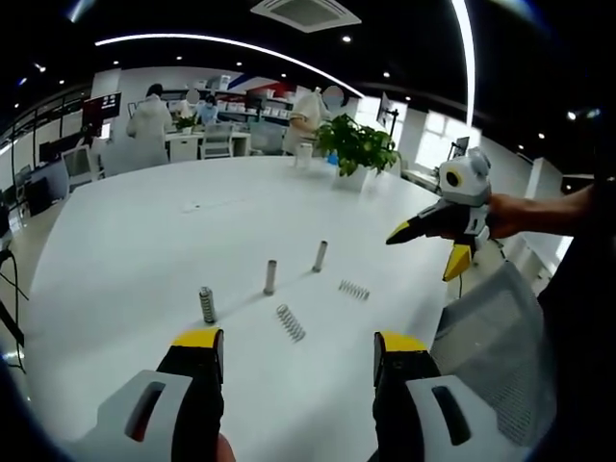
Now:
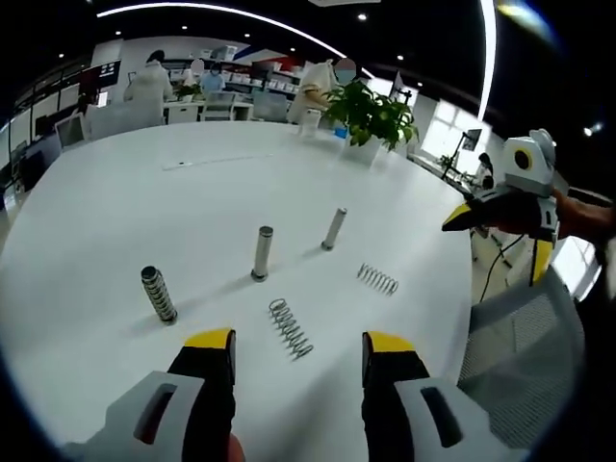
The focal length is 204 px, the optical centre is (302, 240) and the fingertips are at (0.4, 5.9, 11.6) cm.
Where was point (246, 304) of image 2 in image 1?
[261, 310]
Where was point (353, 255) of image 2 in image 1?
[337, 274]
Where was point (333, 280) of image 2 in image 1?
[321, 292]
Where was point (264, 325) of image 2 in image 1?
[273, 323]
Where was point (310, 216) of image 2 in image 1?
[304, 246]
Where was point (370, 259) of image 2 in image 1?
[349, 276]
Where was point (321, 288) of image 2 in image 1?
[312, 298]
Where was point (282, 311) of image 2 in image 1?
[285, 313]
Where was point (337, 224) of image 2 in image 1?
[322, 252]
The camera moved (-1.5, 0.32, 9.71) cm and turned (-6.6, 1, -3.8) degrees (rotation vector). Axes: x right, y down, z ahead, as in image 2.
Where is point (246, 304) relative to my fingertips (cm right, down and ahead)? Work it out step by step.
Same point in image 1: (261, 310)
Lens distortion: too large to triangulate
Depth by eye: about 17.0 cm
Right of the camera: about -5.0 cm
Down from the camera: about 5.7 cm
Offset = (right, down, depth) - fingertips = (-5.0, 5.7, 17.0) - (0.4, 5.9, 11.6) = (-5.4, -0.2, 5.4) cm
Between the fingers? no
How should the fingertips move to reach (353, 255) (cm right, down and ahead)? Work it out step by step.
Same point in image 1: (337, 274)
Lens distortion: small
With the camera's turn undone = (337, 274) rotated by (6.6, -1, 3.8) degrees = (331, 252)
Parallax in x = 331 - 353 = -22 px
Pixels from centre = 331 - 302 = 29 px
Depth = (focal length * move right - pixels from centre * move ahead) / parallax = (204 * (-1.5) - 29 * 9.71) / (-22) = (-306 - 281.59) / (-22) = -587.59 / (-22) = 26.7 cm
Right of the camera: about 6.8 cm
Down from the camera: about 2.1 cm
Offset = (right, down, depth) - fingertips = (6.8, 2.1, 26.7) - (0.4, 5.9, 11.6) = (6.4, -3.8, 15.1) cm
Between the fingers? no
